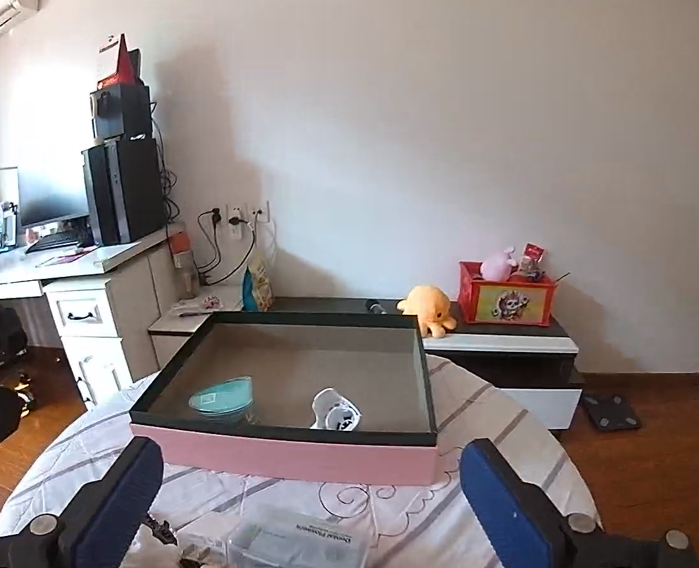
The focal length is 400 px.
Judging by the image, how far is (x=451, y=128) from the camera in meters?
1.352

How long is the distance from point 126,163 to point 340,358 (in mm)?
1124

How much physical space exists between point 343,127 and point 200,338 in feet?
3.687

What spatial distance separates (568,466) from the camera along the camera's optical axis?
31.4cm

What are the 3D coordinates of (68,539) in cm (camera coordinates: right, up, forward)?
(-5.5, -4.9, 5.1)

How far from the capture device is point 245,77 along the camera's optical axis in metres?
1.336

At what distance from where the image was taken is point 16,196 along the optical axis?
1542 millimetres

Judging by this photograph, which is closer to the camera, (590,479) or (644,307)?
(590,479)

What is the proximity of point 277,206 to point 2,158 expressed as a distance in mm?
1665

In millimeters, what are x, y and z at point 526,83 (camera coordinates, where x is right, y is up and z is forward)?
(687, 780, 1266)

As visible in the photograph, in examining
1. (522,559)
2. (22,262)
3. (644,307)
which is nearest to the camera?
(522,559)

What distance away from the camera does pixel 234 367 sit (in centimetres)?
49.0

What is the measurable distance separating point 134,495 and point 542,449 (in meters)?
0.379

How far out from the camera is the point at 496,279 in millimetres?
1335

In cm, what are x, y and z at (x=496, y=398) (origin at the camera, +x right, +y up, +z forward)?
(17.3, -12.7, 42.4)

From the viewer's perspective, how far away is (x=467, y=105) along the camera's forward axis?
132.0 centimetres

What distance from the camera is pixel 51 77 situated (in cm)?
133.1

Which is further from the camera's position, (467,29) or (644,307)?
(644,307)

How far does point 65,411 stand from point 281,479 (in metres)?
1.713

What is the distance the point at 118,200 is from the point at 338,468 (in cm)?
124.4

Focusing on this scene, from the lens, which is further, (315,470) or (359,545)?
(315,470)

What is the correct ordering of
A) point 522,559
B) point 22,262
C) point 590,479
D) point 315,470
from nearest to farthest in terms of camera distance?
point 522,559
point 315,470
point 590,479
point 22,262

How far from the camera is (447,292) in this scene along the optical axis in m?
1.544
